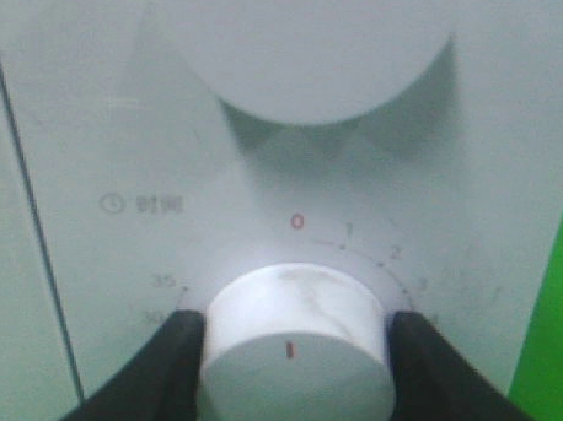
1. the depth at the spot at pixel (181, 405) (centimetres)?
9.7 cm
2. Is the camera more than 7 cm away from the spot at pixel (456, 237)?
yes
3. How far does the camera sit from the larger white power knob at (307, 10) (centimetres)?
7.2 cm
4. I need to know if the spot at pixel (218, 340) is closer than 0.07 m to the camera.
no
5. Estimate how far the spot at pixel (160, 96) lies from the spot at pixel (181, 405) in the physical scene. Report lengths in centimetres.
4.8 cm
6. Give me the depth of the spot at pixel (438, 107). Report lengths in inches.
3.8 in
